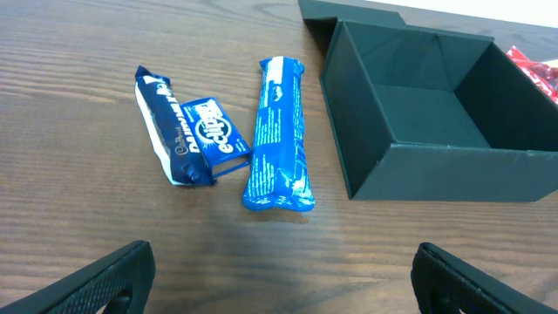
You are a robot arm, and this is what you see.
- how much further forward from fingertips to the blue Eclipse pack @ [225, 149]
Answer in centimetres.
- 15.0 cm
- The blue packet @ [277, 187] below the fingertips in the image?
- no
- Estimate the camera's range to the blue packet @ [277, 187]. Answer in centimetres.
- 22.1 cm
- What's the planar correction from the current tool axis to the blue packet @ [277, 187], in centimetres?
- 0.2 cm left / 4.6 cm down
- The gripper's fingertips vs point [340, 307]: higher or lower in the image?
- higher
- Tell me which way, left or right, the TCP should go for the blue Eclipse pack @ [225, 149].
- left
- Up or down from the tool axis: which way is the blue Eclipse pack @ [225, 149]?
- down
